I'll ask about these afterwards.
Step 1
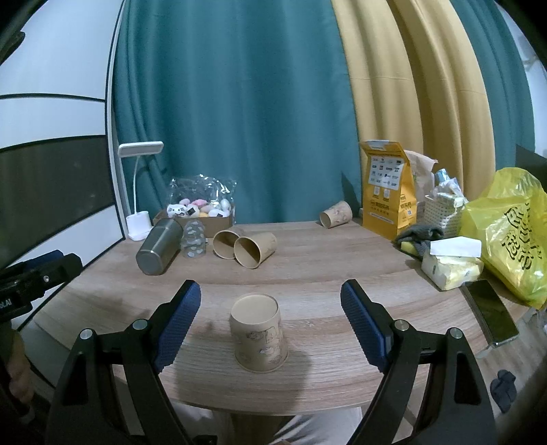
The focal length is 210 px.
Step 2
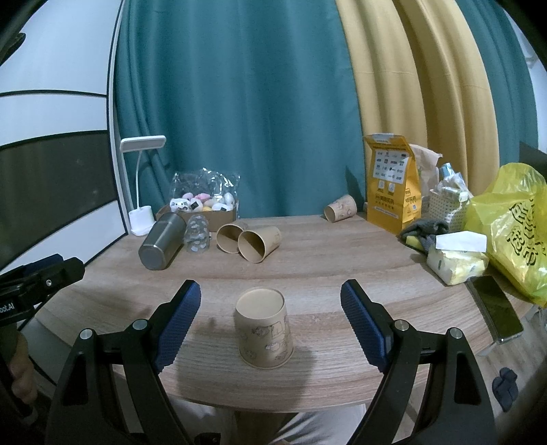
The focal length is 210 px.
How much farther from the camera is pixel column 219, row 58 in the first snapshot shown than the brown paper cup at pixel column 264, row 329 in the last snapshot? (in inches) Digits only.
12.6
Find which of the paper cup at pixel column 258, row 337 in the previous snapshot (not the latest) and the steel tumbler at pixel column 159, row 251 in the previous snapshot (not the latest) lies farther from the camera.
steel tumbler
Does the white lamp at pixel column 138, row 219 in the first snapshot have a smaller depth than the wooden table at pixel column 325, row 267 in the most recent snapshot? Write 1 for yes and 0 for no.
0
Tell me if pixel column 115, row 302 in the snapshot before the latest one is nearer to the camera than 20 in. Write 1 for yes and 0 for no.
1
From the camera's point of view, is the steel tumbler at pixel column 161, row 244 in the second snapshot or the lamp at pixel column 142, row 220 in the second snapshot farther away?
lamp
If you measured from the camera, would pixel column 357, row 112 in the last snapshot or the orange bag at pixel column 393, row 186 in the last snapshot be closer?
orange bag at pixel column 393, row 186 in the last snapshot
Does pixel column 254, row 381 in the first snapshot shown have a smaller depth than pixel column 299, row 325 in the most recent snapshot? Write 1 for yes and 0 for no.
1
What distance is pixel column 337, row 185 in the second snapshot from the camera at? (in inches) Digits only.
26.3
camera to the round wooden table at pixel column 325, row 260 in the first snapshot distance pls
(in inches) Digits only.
18.0
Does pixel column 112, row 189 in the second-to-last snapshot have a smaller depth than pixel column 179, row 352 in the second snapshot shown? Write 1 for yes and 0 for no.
0
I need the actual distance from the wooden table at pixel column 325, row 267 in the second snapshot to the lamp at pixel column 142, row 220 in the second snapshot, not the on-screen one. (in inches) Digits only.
23.7
